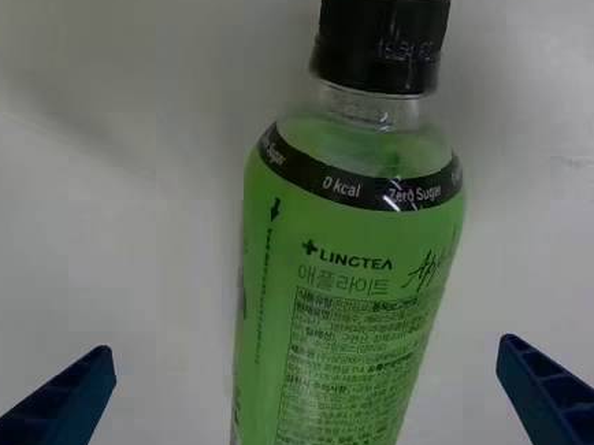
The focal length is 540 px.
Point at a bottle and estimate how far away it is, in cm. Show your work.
Pixel: (345, 337)
Opposite edges: (242, 259), (450, 271)
Size in pixels = sqrt((450 - 242)**2 + (271 - 259)**2) = 208 px
Physical size ~ 5.5 cm
Distance from the camera = focal length * physical size / size in pixels = 540 * 5.5 / 208 = 14.3 cm
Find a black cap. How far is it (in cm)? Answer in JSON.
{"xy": [383, 32], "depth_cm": 11.4}
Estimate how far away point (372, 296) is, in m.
0.13
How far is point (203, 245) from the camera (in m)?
0.22
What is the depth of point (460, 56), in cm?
15.7
